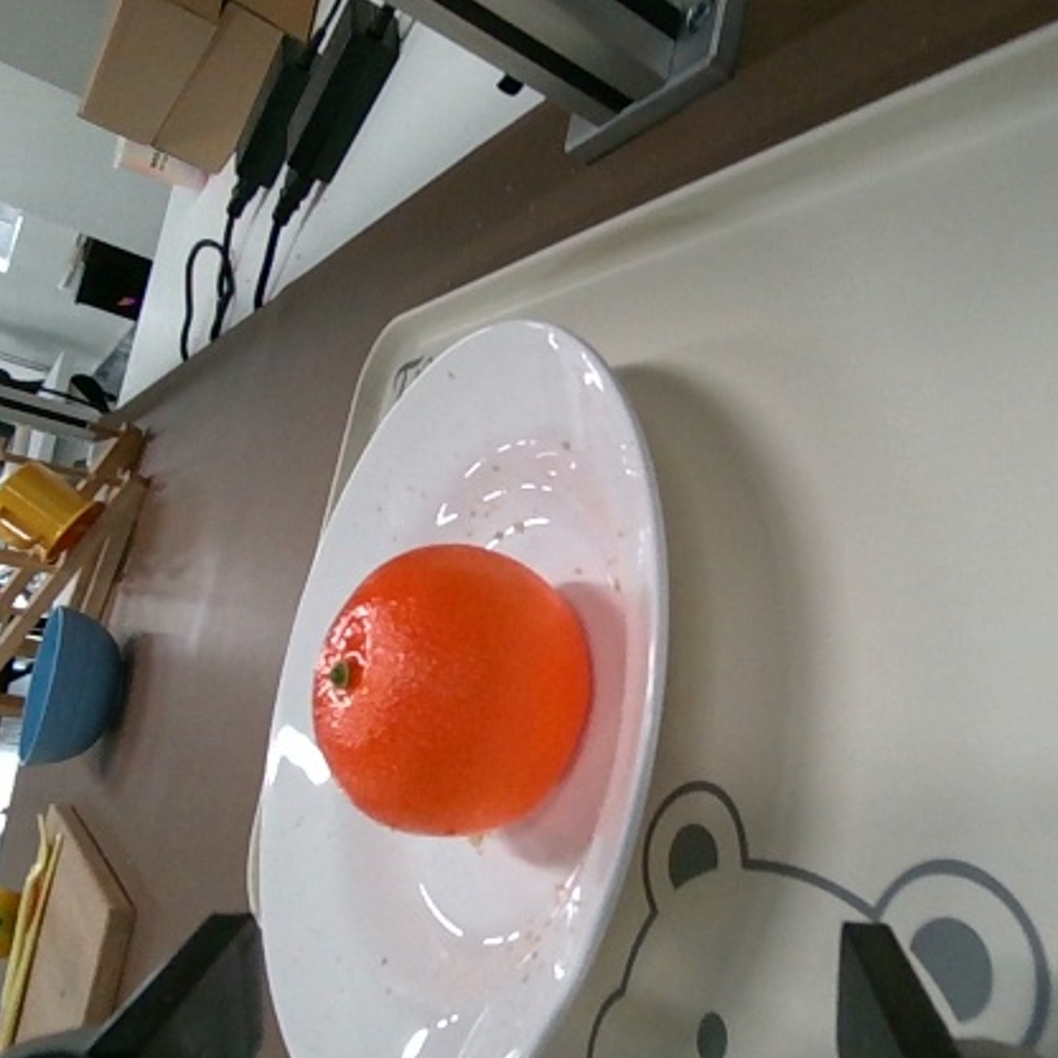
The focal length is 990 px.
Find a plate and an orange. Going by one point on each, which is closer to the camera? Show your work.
Plate: at (425, 957), depth ≈ 29.3 cm
Orange: at (453, 670), depth ≈ 22.5 cm
Comparison: 22.5 < 29.3
Closer: orange
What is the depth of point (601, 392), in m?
0.24
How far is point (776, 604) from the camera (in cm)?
22.2
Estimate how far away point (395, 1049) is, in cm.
26.7
